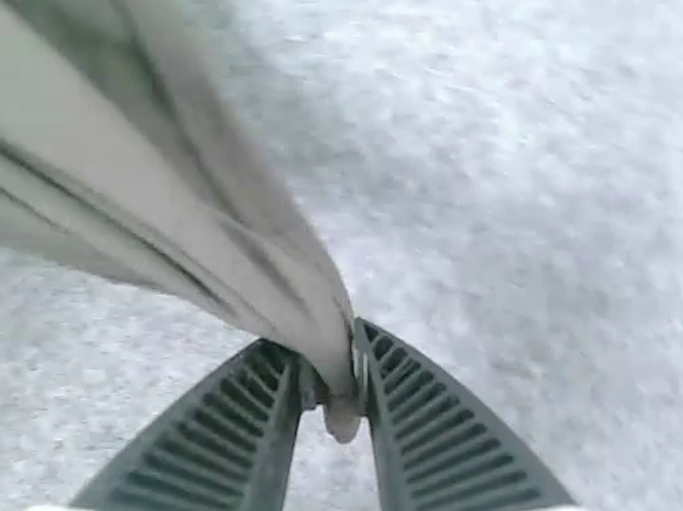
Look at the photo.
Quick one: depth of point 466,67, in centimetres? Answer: Roughly 31.1 cm.
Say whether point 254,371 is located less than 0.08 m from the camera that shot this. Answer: Nope.
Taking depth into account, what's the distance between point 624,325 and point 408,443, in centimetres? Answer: Roughly 28.1 cm.
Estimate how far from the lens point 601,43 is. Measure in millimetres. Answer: Roughly 325 mm.
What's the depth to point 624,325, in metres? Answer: Roughly 0.336 m.
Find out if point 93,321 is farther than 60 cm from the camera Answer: Nope.
